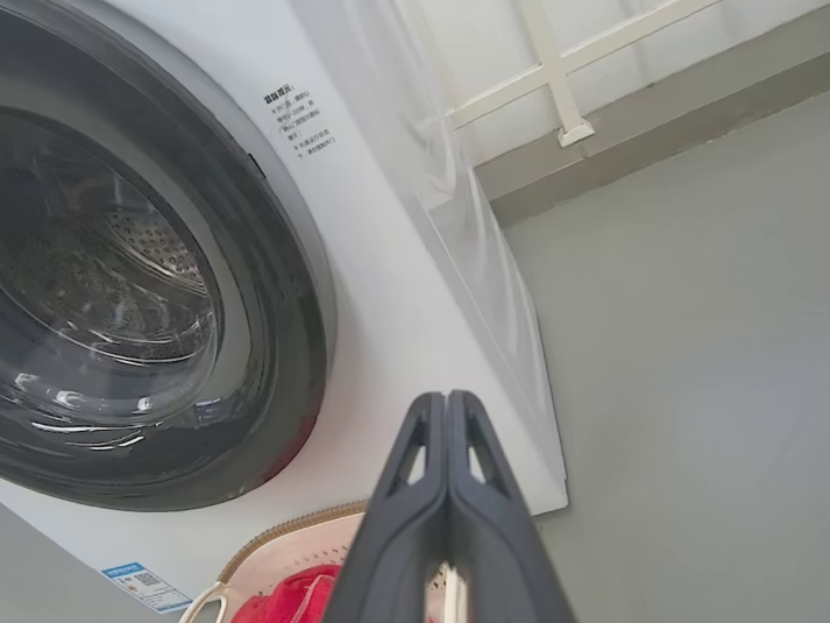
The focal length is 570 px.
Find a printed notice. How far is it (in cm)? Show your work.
Position in the image: (291, 103)
Opposite edges: (282, 86), (317, 152)
Apparent size = √((317 - 282)² + (152 - 86)²) = 75 px
True size ≈ 4.5 cm
Distance = focal length · true size / apparent size = 570 · 4.5 / 75 = 34.2 cm
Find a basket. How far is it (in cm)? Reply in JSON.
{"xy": [306, 542], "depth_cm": 57.9}
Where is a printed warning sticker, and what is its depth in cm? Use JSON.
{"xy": [130, 577], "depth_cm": 68.3}
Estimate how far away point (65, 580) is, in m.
0.939
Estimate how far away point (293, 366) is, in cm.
41.9
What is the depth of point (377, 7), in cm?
54.5
